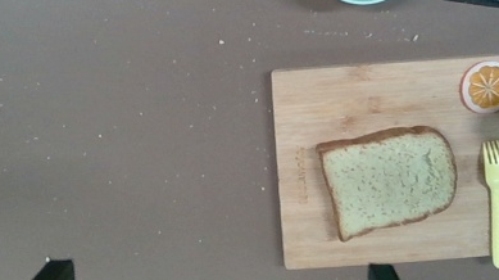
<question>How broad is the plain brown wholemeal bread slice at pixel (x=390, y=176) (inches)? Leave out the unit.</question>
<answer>5.5</answer>
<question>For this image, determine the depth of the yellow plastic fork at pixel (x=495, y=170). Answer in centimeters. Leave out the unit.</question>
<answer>54.9</answer>
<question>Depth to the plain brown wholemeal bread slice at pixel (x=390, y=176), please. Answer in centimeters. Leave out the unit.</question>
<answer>54.7</answer>
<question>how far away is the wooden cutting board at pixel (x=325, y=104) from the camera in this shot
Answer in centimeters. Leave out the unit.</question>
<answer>54.8</answer>
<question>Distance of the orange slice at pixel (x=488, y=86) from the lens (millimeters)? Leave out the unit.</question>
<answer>537</answer>
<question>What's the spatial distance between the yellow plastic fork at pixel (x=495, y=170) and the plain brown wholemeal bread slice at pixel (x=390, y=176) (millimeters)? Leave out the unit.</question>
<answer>118</answer>
